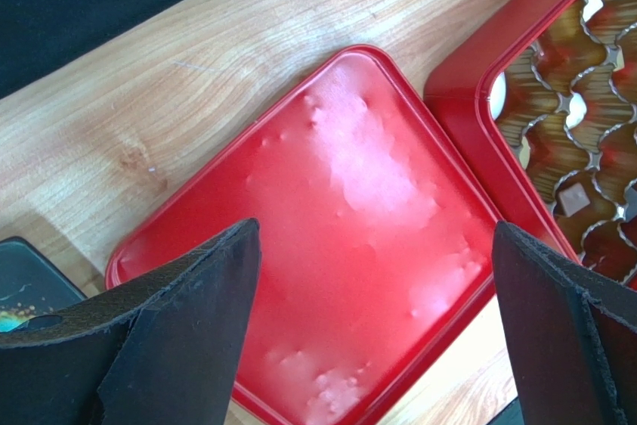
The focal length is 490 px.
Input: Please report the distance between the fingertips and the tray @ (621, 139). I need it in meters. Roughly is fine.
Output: 0.23
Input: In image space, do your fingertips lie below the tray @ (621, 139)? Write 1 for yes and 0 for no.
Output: 1
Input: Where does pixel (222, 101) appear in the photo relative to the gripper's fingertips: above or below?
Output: above
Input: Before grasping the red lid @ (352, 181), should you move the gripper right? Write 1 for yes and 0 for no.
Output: 0
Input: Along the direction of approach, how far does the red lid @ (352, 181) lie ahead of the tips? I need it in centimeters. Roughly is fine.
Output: 10
